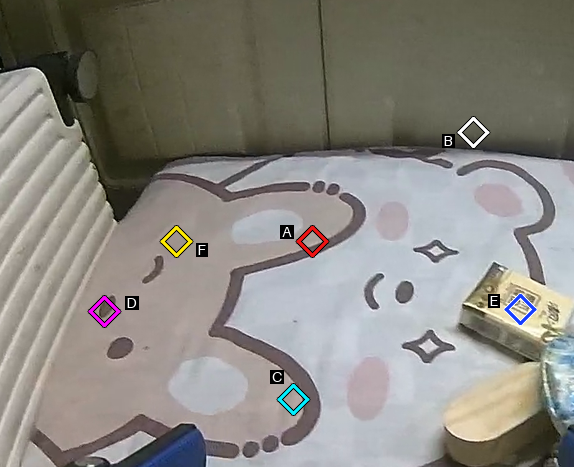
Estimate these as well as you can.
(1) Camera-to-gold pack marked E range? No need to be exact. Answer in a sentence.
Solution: The gold pack marked E has a depth from the camera of 357 millimetres.
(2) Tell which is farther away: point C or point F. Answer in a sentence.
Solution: Of point C and point F, the camera is farther from point F.
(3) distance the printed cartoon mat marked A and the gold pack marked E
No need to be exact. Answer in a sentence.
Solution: From the printed cartoon mat marked A to the gold pack marked E it is 195 millimetres.
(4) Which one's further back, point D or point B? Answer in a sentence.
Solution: As for point D and point B, the farther away is point B.
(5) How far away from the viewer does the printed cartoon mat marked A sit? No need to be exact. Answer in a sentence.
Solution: Seen from the camera, the printed cartoon mat marked A lies at a depth of 479 millimetres.
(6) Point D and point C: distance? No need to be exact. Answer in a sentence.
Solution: As the crow flies, point D to point C is 203 millimetres.
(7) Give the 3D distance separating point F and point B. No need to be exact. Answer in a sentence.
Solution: The actual distance between point F and point B is close to 327 millimetres.
